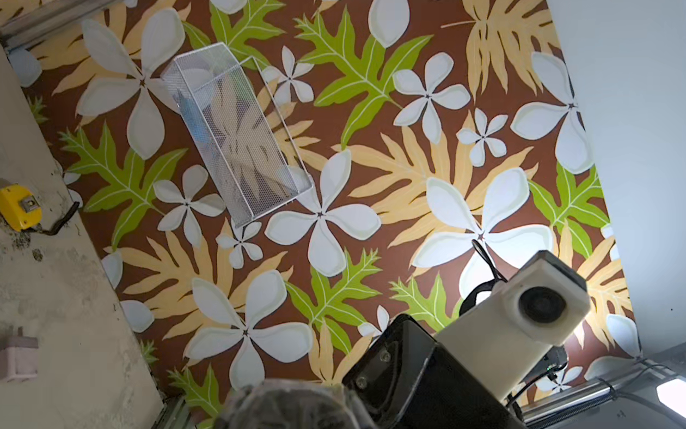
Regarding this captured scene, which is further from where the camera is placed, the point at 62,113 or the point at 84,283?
the point at 62,113

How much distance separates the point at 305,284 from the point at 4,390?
485mm

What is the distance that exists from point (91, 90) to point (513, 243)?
0.872 m

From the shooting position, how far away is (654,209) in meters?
0.818

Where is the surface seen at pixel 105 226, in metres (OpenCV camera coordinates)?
(-0.483, 0.023, 0.687)

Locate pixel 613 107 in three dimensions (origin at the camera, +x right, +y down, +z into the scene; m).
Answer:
(0.505, -0.186, 0.786)

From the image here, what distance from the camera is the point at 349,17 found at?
71.1cm

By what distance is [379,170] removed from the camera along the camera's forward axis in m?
0.729

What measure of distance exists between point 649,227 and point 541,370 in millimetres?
708

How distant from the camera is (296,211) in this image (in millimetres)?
719

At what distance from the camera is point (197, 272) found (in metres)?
0.711

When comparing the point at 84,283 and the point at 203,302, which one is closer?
the point at 84,283

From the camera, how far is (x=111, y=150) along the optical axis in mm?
679

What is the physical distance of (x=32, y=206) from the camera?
1.565ft

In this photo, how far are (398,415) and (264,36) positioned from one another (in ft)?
2.250

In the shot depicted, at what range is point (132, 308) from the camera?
70.4 cm

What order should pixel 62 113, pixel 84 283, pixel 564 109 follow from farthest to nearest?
pixel 564 109 → pixel 62 113 → pixel 84 283

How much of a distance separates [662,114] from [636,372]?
1.560ft

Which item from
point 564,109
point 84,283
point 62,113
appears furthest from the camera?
point 564,109

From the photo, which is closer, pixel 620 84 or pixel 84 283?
pixel 84 283

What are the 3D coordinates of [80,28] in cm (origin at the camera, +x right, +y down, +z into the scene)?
(-50.2, -33.1, 66.0)

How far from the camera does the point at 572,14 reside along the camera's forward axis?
76.5 cm

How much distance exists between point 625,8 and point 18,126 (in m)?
1.095
